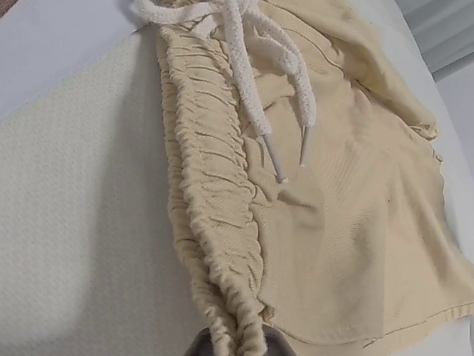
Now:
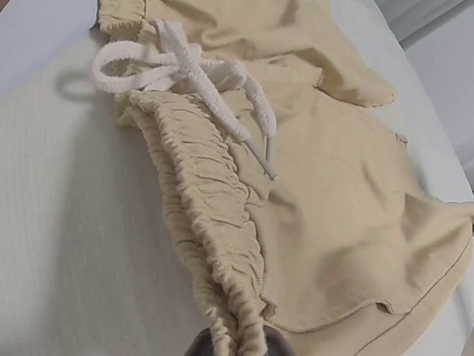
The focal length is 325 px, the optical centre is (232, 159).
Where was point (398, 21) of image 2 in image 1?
[431, 53]
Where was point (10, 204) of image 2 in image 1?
[7, 262]
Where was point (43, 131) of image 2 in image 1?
[58, 163]
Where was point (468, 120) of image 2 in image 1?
out of view
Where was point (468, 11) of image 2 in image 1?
out of view
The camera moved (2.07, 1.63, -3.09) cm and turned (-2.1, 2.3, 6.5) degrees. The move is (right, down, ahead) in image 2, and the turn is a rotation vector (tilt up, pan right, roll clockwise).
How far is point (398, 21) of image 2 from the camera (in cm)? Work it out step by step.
Same point in image 1: (431, 53)
Lens distortion: too large to triangulate
Estimated depth ≈ 181.7 cm
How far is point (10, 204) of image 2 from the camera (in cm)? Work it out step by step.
Same point in image 1: (7, 262)
Lens distortion: too large to triangulate
Estimated depth ≈ 10.7 cm
